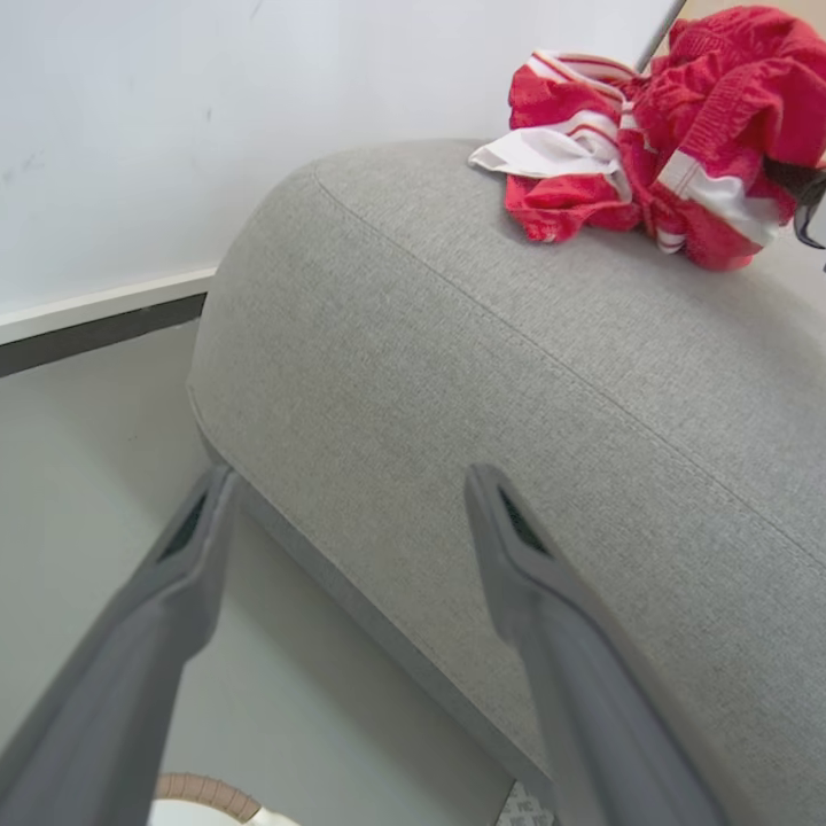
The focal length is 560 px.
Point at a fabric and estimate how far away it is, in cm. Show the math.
Pixel: (631, 150)
Opposite edges: (510, 101), (823, 151)
Apparent span = √((823 - 510)² + (151 - 101)²) = 317 px
Physical span ≈ 19.9 cm
Depth = focal length · physical span / apparent span = 560 · 19.9 / 317 = 35.2 cm
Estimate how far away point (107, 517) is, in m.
0.507
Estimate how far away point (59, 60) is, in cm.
41.7
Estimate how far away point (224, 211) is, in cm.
66.3
